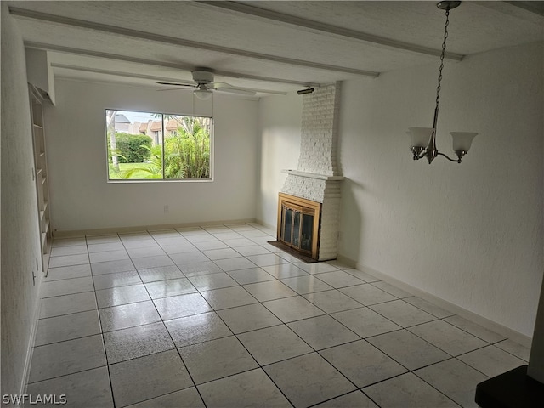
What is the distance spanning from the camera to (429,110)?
3568 mm

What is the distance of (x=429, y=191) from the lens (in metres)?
3.60

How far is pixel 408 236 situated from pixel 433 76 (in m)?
1.64

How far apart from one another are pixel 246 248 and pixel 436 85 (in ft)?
10.8

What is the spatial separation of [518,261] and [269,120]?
15.2ft

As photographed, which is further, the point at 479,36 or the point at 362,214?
the point at 362,214

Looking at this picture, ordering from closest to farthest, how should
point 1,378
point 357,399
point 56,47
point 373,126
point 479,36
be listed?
point 1,378, point 357,399, point 479,36, point 56,47, point 373,126

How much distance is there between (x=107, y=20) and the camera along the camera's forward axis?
2623 mm

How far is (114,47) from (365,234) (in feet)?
11.2

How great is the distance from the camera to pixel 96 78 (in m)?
5.21

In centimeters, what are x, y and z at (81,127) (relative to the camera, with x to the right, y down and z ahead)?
(-296, -118, 555)

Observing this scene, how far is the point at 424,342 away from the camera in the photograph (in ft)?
9.46

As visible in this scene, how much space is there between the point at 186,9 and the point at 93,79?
11.9 feet

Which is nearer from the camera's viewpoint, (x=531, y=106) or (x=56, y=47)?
(x=531, y=106)

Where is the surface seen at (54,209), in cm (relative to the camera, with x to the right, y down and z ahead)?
(-338, 9, 557)

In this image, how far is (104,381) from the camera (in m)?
2.29

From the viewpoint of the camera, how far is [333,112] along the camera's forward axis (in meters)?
4.79

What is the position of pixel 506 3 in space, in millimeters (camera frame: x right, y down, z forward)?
(1297, -1109, 1986)

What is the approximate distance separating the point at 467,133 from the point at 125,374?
284 centimetres

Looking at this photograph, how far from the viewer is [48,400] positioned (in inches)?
82.7

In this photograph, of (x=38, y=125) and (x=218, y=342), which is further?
(x=38, y=125)

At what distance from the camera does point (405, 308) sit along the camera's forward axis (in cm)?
351

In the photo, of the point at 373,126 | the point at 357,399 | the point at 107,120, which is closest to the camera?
the point at 357,399
